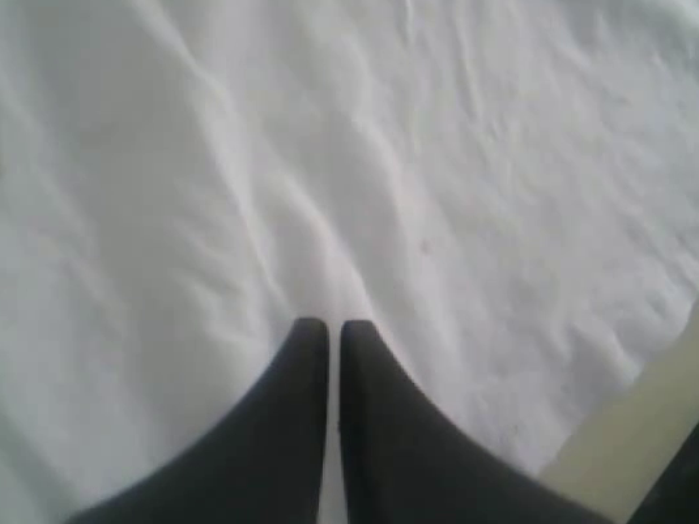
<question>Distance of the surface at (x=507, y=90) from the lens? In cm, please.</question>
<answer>Estimated at 23 cm.</answer>
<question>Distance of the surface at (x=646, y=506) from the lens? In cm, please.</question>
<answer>Estimated at 27 cm.</answer>
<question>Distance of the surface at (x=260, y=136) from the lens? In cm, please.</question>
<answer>Estimated at 18 cm.</answer>
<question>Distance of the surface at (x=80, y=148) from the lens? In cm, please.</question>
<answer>Estimated at 15 cm.</answer>
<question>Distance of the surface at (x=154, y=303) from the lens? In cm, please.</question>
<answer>Estimated at 16 cm.</answer>
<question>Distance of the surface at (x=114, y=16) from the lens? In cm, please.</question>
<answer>Estimated at 16 cm.</answer>
